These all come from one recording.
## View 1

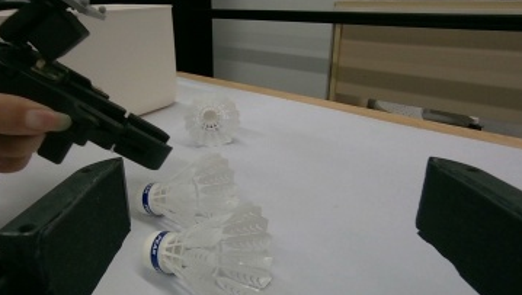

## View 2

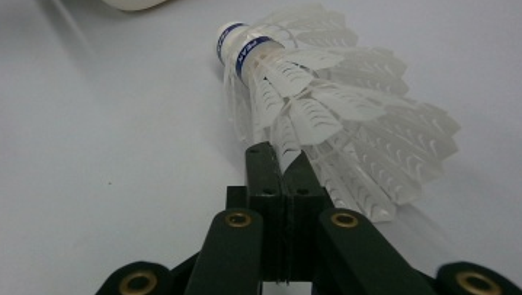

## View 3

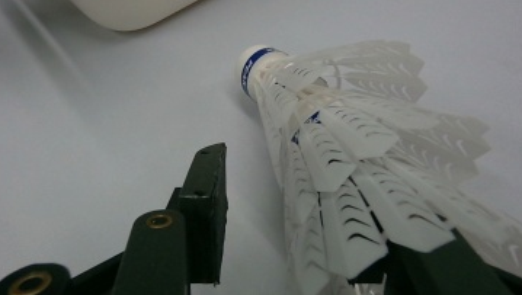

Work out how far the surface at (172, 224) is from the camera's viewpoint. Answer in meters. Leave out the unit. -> 0.069
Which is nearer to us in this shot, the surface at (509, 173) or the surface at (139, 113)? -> surface at (509, 173)
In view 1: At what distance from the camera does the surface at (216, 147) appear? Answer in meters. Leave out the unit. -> 0.365
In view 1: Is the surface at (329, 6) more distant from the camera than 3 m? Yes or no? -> no
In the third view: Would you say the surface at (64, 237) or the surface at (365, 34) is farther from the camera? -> surface at (365, 34)
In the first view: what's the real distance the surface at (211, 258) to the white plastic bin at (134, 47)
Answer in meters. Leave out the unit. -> 0.346
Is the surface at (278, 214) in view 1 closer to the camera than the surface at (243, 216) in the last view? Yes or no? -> no
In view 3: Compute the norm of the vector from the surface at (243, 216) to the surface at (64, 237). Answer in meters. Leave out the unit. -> 0.075
